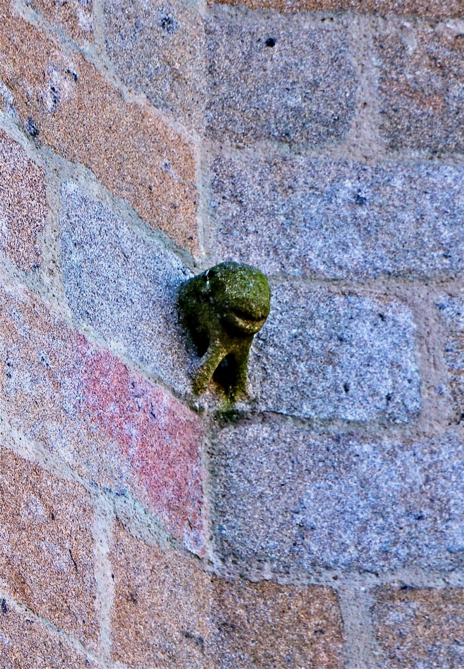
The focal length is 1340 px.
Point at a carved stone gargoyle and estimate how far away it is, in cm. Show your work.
Position in the image: (224, 323)
Edges: (229, 262), (229, 398)
Size in the image = 398 - 262 = 136 px
Actual size ≈ 26.4 cm
Depth = focal length * actual size / size in the image = 1340 * 26.4 / 136 = 260.1 cm
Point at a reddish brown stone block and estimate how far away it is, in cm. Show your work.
Position in the image: (150, 440)
Edges: (86, 345), (202, 551)
Size in the image = sqrt((202 - 86)^2 + (551 - 345)^2) = 236 px
Actual size ≈ 44.6 cm
Depth = focal length * actual size / size in the image = 1340 * 44.6 / 236 = 253.2 cm
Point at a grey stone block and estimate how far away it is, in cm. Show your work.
Position in the image: (122, 286)
Edges: (62, 188), (187, 389)
Size in the image = sqrt((187 - 62)^2 + (389 - 188)^2) = 237 px
Actual size ≈ 44.7 cm
Depth = focal length * actual size / size in the image = 1340 * 44.7 / 237 = 252.7 cm
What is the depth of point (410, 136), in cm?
289.2
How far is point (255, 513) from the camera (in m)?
2.667
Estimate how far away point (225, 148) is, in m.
2.894
